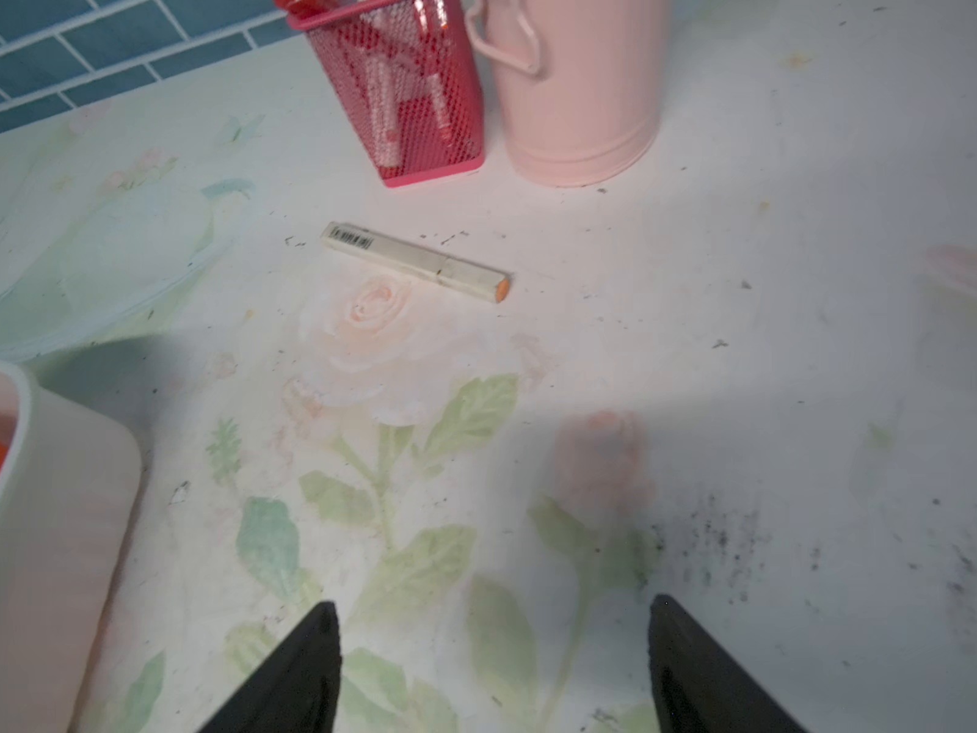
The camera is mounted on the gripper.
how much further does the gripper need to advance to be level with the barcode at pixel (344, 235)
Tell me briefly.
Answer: The barcode at pixel (344, 235) is 0.208 m ahead.
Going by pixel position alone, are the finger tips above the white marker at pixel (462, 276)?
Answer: No.
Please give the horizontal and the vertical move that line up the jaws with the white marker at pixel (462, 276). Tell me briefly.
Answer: Slide 0.013 m to the left and 0.034 m up.
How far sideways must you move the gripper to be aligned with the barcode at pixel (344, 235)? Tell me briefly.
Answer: 0.090 m to the left to line up with the barcode at pixel (344, 235).
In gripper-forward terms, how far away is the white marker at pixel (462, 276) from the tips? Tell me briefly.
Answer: 0.163 m along the approach axis.
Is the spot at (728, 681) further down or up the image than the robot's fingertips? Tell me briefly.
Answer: In the image, the spot at (728, 681) appears further down.
